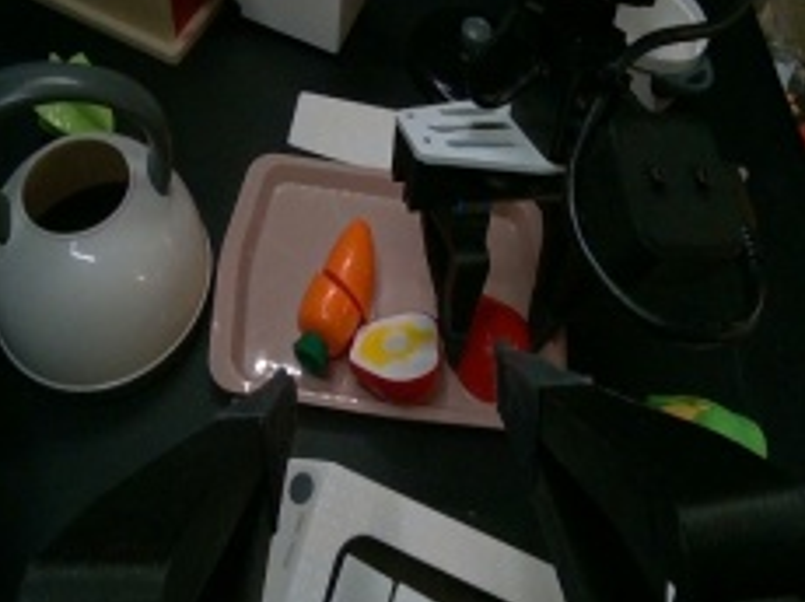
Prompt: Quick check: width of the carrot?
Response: approximately 34 millimetres

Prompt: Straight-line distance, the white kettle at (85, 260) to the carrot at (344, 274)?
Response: approximately 133 millimetres

